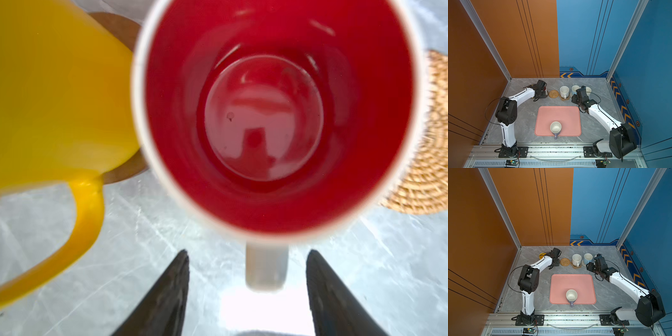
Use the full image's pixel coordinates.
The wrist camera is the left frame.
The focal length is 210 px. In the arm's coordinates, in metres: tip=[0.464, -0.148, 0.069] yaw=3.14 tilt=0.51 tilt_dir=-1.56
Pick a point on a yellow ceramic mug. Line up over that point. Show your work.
Yellow ceramic mug: pixel (34, 87)
Where the gripper would land: (247, 222)
Gap right in the picture: about -0.057 m
Gap up in the picture: about 0.063 m
Picture right, in the arm's axes = (cos(yaw), sin(yaw)) = (cos(3.14), sin(3.14)) = (-1.000, 0.002)
Picture up, in the arm's axes = (-sin(yaw), cos(yaw)) = (-0.002, -1.000)
Move = gap right * picture right + gap up * picture up = -0.057 * (-1.000, 0.002) + 0.063 * (-0.002, -1.000) = (0.057, -0.063) m
New position = tip + move = (0.464, -0.148) + (0.057, -0.063) = (0.521, -0.211) m
Length of the move = sqrt(0.057^2 + (-0.063)^2) = 0.085 m
Already lined up (within 0.02 m)? 0.085 >= 0.02, so no
